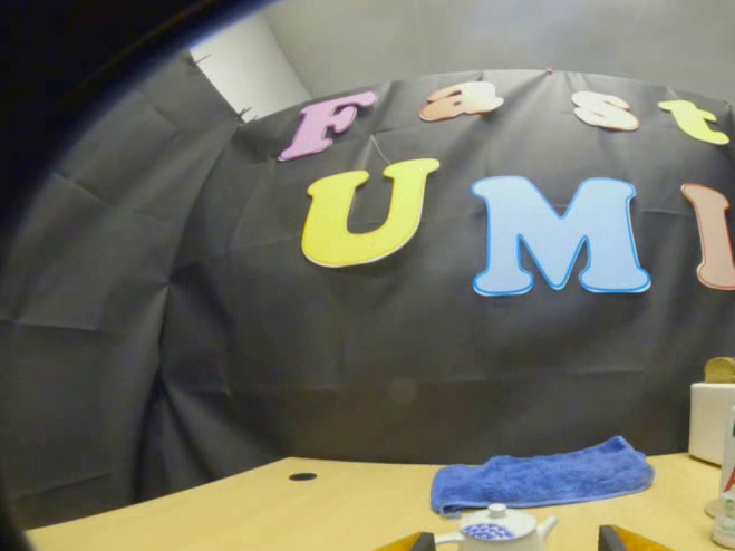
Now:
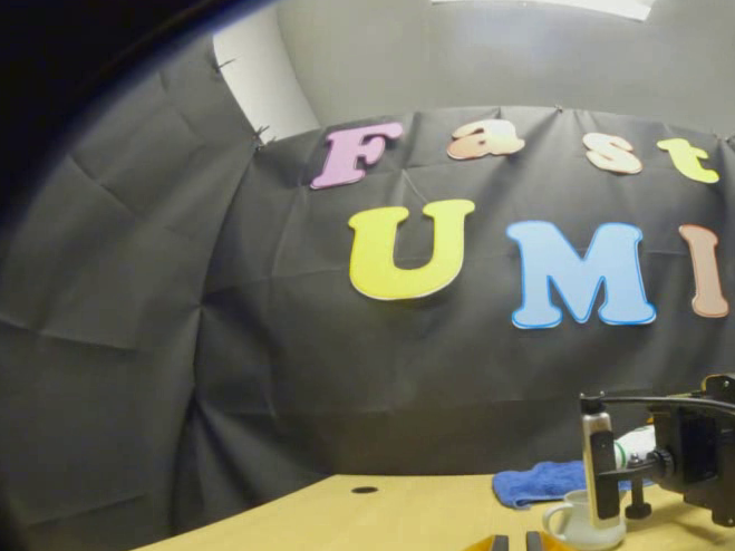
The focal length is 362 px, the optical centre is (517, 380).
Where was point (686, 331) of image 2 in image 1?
[689, 305]
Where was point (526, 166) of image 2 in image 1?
[504, 124]
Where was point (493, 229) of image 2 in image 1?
[459, 188]
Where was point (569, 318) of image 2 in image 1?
[542, 283]
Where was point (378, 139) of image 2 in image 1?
[350, 109]
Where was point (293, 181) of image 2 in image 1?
[263, 155]
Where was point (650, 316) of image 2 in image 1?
[644, 283]
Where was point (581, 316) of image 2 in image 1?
[557, 281]
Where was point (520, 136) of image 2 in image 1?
[499, 95]
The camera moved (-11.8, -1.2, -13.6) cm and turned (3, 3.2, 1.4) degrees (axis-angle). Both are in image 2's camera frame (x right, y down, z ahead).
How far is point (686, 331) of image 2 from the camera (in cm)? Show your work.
Match in image 1: (689, 305)
Lens distortion: too large to triangulate
Depth by eye ≈ 87.5 cm
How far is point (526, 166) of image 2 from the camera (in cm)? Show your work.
Match in image 1: (504, 124)
Lens distortion: too large to triangulate
Depth by eye ≈ 87.5 cm
